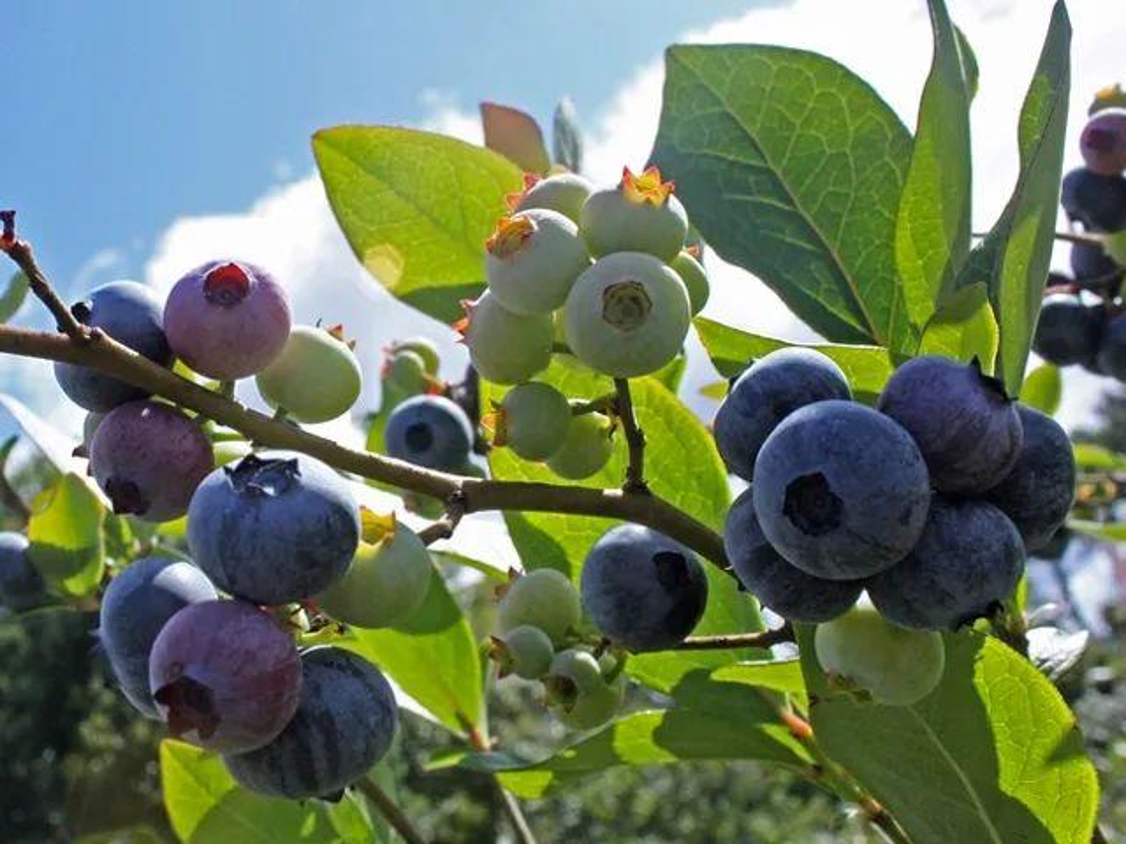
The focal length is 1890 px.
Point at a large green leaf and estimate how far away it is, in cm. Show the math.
Pixel: (790, 180)
Edge pixels: (699, 46), (903, 345)
Size in the image = sqrt((903 - 699)^2 + (345 - 46)^2) = 362 px
Real size ≈ 4.3 cm
Distance from the camera = focal length * real size / size in the image = 1890 * 4.3 / 362 = 22.5 cm
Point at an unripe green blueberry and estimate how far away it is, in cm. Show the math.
Pixel: (880, 656)
Edge pixels: (815, 633), (942, 677)
Size in the image = sqrt((942 - 815)^2 + (677 - 633)^2) = 134 px
Real size ≈ 1.3 cm
Distance from the camera = focal length * real size / size in the image = 1890 * 1.3 / 134 = 18.3 cm
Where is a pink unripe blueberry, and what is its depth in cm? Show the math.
Pixel: (227, 319)
Edge pixels: (164, 320), (289, 319)
Size in the image = sqrt((289 - 164)^2 + (320 - 319)^2) = 125 px
Real size ≈ 1.2 cm
Distance from the camera = focal length * real size / size in the image = 1890 * 1.2 / 125 = 18.1 cm
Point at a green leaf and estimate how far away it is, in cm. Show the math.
Pixel: (651, 746)
Edge pixels: (461, 763), (785, 728)
Size in the image = sqrt((785 - 461)^2 + (763 - 728)^2) = 326 px
Real size ≈ 4.0 cm
Distance from the camera = focal length * real size / size in the image = 1890 * 4.0 / 326 = 23.2 cm
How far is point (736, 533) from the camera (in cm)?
17.3
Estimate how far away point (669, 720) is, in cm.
22.9
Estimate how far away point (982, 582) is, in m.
0.165
